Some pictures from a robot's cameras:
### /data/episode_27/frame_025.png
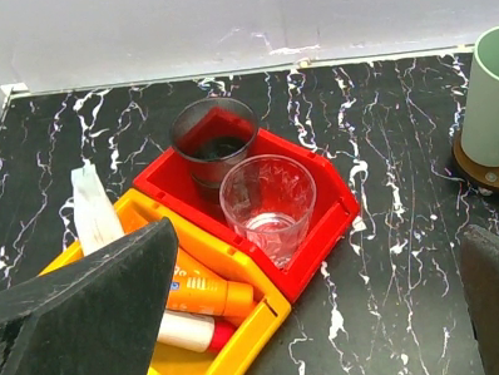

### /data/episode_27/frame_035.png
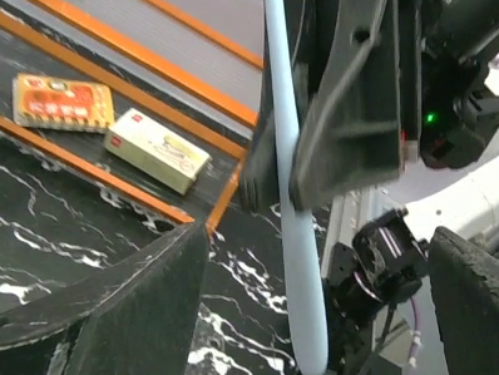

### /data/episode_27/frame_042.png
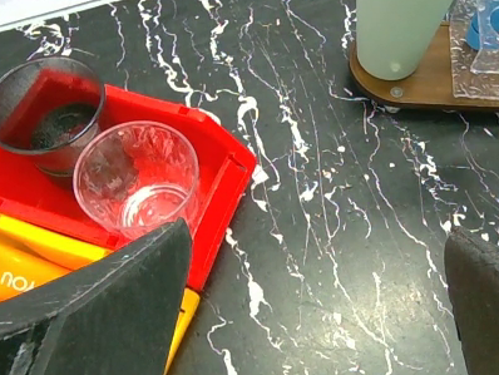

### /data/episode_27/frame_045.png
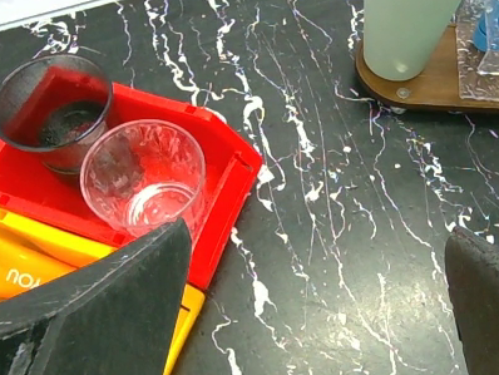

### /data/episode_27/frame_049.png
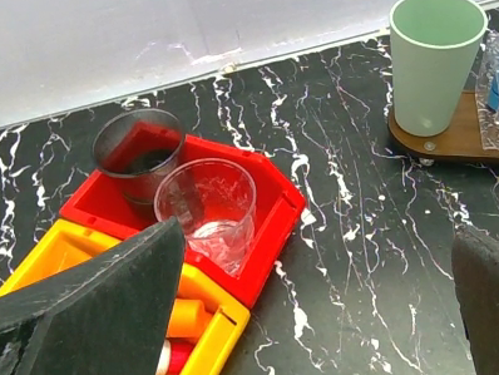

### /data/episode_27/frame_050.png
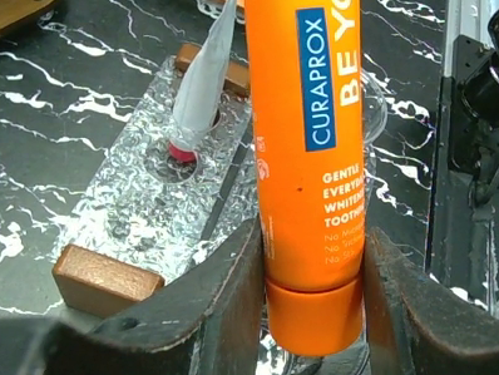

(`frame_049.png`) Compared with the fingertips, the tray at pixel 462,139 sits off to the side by 15 cm to the right.
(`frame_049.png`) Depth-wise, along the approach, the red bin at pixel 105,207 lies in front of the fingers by 18 cm.
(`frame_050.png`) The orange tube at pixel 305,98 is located 5 cm from the end effector's fingertips.
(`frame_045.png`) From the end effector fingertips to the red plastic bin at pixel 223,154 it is 27 cm.
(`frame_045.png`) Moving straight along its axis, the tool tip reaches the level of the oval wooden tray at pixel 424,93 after 27 cm.
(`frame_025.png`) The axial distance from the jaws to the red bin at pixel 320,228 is 18 cm.
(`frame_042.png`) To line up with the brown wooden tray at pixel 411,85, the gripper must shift right.
